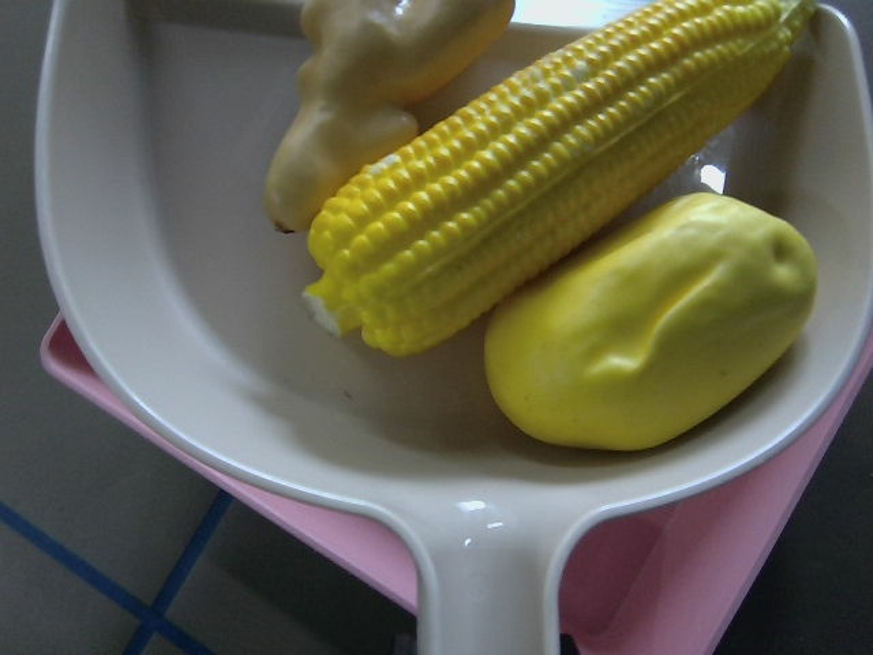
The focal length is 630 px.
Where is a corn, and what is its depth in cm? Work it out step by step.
Location: (446, 224)
Edges: (508, 79), (607, 220)
Size in the image = √((607 − 508)² + (220 − 79)²) = 172 px
Real size ≈ 4.7 cm
Distance = focal length × real size ÷ size in the image = 630 × 4.7 ÷ 172 = 17.2 cm
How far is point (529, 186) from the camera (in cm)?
16.5
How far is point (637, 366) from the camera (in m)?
0.157
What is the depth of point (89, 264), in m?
0.179
